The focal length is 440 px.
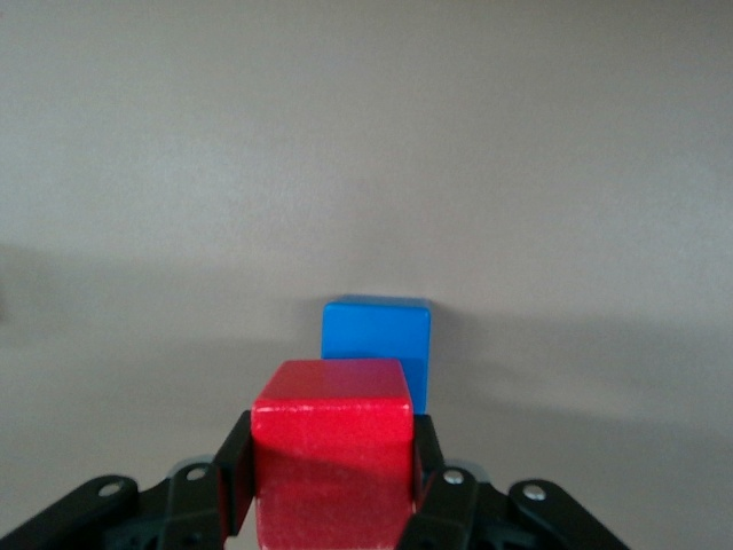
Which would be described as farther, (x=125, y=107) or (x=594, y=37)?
(x=125, y=107)

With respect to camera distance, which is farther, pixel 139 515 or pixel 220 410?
pixel 220 410

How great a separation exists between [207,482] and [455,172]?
19.0 centimetres

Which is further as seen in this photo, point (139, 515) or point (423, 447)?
point (423, 447)

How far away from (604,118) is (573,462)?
18.5cm

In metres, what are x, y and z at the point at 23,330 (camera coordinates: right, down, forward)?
(-0.218, 0.034, 0.276)

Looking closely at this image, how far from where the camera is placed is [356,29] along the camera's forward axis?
24.2 centimetres

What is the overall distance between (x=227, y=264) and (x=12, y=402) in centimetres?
17.1

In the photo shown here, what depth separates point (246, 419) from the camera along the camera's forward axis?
14.7cm

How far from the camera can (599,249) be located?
234 millimetres

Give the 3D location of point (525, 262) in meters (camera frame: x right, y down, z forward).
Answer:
(0.084, -0.007, 0.239)

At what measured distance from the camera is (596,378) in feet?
0.78

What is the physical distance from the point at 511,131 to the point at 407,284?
0.10m

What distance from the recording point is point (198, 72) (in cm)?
25.4

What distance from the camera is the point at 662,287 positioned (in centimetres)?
23.1

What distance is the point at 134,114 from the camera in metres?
0.26

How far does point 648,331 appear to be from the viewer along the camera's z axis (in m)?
0.23
